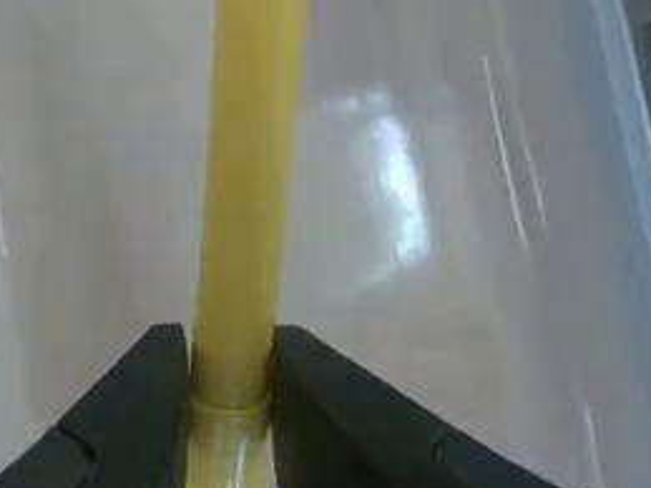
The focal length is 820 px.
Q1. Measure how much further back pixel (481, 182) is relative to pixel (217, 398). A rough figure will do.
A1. 8 centimeters

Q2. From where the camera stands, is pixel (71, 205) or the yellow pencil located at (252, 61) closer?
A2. The yellow pencil located at (252, 61)

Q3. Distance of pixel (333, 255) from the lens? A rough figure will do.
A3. 18 centimeters

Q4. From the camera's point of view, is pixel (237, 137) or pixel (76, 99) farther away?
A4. Pixel (76, 99)

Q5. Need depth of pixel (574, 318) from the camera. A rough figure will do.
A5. 18 centimeters

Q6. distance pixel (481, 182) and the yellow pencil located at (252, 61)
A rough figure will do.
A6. 10 centimeters

